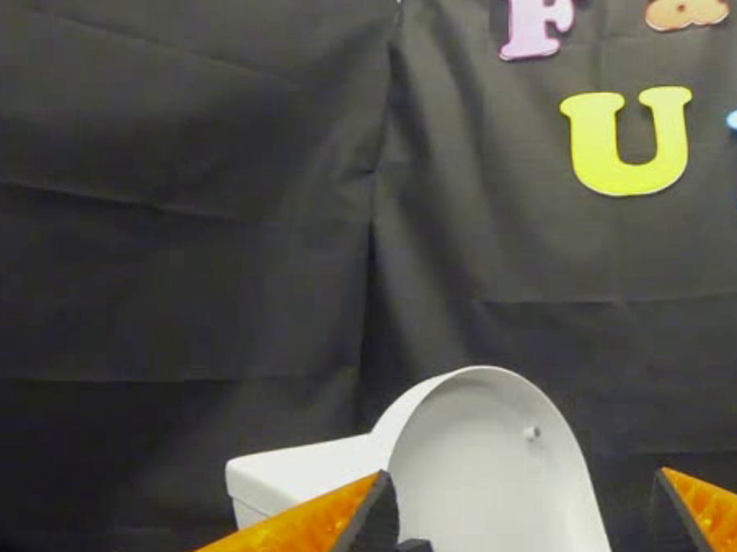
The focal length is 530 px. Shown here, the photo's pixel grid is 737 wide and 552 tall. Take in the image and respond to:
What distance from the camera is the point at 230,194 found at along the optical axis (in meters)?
1.21

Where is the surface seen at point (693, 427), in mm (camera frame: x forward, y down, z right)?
(888, 366, 626)

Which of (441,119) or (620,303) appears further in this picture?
(441,119)

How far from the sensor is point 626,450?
3.141 feet

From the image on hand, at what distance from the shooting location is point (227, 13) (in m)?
1.26

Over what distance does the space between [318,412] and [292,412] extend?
0.228 feet

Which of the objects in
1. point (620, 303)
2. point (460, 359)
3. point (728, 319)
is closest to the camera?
point (728, 319)

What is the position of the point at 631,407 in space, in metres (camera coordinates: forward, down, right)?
(0.976, 0.324, 0.525)

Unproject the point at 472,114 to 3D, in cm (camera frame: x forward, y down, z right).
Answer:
(142.6, -52.3, 27.2)

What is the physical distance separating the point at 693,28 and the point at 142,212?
4.840ft

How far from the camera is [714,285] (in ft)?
3.08

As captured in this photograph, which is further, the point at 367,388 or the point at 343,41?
the point at 343,41

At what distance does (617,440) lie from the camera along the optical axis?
0.97 meters

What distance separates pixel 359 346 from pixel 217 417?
44.2cm

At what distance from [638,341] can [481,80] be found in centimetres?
96.2

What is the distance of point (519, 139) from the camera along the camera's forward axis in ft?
4.34

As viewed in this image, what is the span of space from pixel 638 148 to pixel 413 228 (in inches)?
24.55

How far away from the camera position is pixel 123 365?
0.94 m

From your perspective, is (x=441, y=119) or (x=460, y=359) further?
(x=441, y=119)

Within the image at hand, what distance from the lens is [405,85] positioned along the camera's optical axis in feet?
5.15

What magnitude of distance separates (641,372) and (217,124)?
1.15 meters

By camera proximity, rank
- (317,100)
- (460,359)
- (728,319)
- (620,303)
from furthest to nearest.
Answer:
(317,100)
(460,359)
(620,303)
(728,319)

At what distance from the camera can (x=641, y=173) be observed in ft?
3.65
